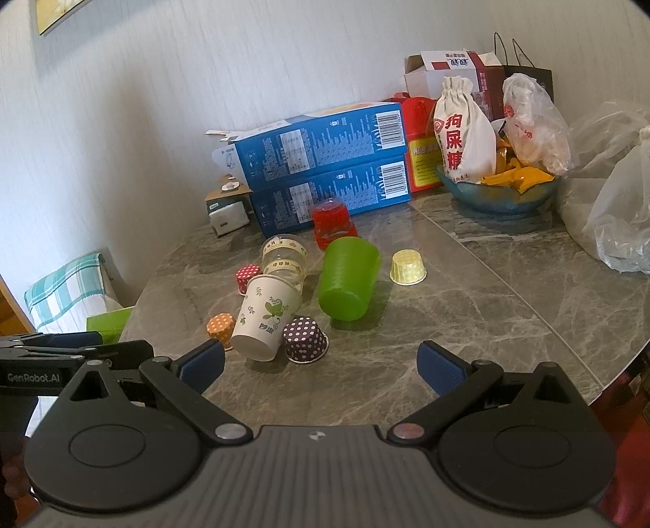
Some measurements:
more distant: the snack bowl seen at (498,191) or the green plastic cup seen at (347,278) - the snack bowl
more distant: the red cup seen at (331,226) or the spot at pixel (135,477) - the red cup seen at (331,226)
more distant: the spot at pixel (479,81) or the spot at pixel (334,151) - the spot at pixel (479,81)
